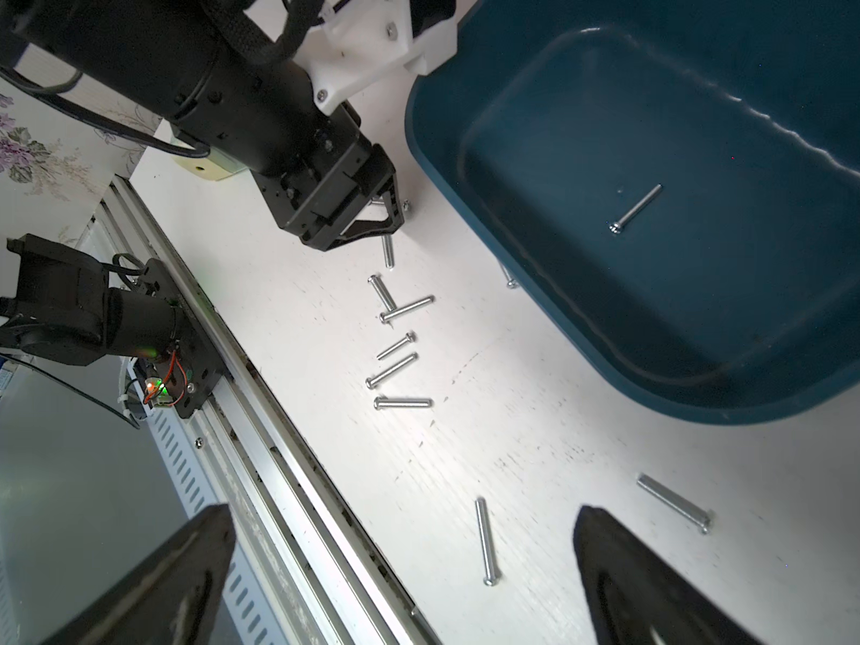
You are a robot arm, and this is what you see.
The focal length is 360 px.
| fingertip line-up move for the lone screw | right 2.1 inches, down 4.9 inches |
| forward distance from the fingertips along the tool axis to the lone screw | 3.1 inches |
